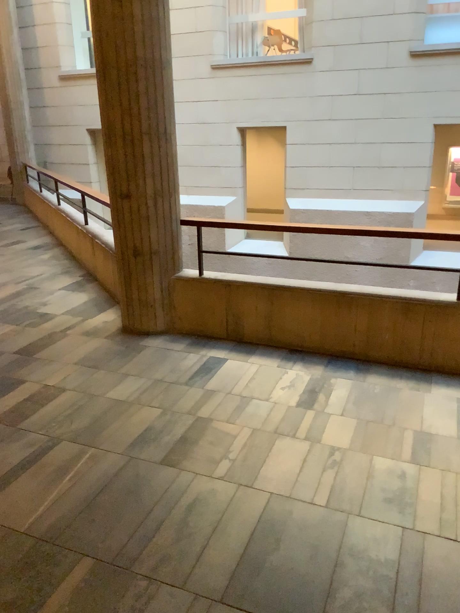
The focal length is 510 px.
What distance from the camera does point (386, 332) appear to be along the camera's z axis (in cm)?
350

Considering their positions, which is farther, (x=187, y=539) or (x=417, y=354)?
(x=417, y=354)

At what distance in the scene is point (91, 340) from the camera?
4.01 meters

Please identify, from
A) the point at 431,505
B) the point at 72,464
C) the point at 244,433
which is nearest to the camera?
the point at 431,505

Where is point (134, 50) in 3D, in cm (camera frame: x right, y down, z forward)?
(-64, -169, 343)

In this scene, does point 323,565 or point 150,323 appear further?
point 150,323

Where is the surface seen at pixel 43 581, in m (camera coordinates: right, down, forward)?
(-0.69, 1.05, 1.89)

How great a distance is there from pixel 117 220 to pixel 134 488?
2.10 metres

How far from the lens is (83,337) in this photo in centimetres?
406

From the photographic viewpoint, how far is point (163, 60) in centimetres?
349

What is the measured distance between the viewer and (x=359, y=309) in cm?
354

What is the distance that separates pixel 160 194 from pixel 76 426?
1.80 m

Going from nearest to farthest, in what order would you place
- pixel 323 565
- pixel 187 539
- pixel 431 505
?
pixel 323 565 → pixel 187 539 → pixel 431 505

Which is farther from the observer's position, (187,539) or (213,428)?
(213,428)

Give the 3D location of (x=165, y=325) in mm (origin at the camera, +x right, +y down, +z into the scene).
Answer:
(-517, 210, 4121)

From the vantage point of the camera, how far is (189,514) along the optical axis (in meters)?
2.19

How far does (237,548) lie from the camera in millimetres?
2016

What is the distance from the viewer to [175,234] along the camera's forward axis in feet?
12.9

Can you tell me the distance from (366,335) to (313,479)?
1413mm

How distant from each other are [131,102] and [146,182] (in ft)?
1.79

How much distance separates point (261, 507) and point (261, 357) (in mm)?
1547

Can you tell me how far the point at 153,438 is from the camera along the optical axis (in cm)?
274

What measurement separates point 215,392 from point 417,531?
4.77 feet
